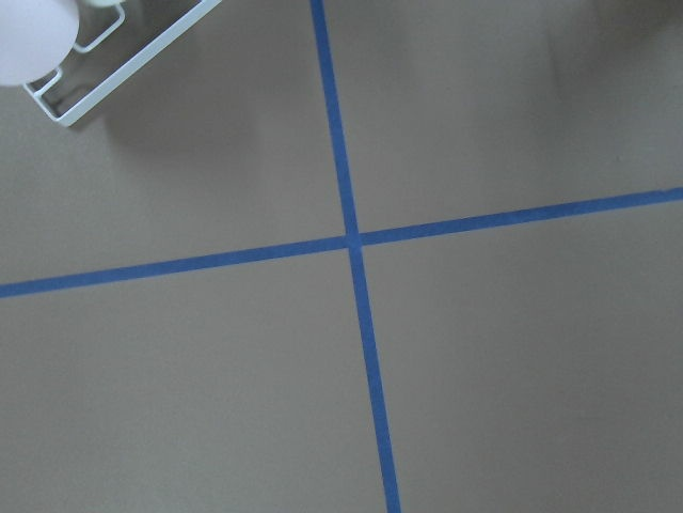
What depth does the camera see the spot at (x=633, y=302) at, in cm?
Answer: Approx. 36.4cm
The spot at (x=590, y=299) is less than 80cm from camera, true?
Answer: Yes
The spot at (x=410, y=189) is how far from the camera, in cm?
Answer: Approx. 37.2cm
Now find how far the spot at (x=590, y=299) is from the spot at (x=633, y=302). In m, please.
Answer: Approx. 0.031m
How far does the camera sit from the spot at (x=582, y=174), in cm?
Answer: Approx. 37.0cm
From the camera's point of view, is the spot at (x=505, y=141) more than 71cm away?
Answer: No
